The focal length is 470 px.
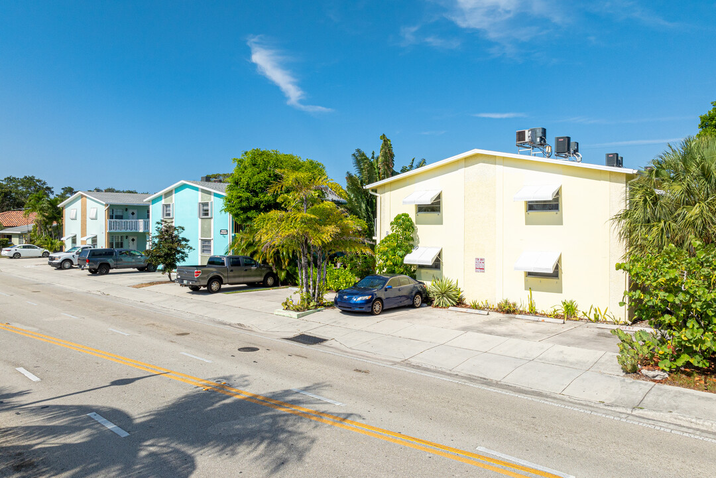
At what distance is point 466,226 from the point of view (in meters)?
18.8

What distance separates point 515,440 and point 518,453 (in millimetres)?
477

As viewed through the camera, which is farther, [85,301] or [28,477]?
[85,301]

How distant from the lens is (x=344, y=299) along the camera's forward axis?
17297mm

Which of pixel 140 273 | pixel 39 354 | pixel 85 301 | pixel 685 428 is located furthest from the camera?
pixel 140 273

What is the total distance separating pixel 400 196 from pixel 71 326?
1369 cm

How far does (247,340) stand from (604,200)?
1229 cm

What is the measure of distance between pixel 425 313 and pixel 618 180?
7.94m

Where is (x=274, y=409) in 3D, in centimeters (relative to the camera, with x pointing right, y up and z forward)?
(-138, -283, 776)

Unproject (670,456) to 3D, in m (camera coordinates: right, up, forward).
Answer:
(4.24, -2.95, 6.35)

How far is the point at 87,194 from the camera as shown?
46062 millimetres

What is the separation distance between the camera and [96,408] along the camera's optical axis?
7.74 m

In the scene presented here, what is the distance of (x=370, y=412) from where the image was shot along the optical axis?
775 cm

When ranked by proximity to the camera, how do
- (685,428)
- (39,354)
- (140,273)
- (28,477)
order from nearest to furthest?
1. (28,477)
2. (685,428)
3. (39,354)
4. (140,273)

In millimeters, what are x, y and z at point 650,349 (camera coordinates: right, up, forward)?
(6117, -2312, 9797)

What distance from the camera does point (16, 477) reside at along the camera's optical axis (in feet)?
18.0

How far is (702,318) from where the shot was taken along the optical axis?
9.13 metres

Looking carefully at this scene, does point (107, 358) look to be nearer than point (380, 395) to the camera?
No

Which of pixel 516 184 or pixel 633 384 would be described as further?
pixel 516 184

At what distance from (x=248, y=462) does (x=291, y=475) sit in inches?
26.1

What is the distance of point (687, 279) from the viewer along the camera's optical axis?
9156mm

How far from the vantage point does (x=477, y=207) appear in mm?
18516

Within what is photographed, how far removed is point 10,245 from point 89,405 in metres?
71.9
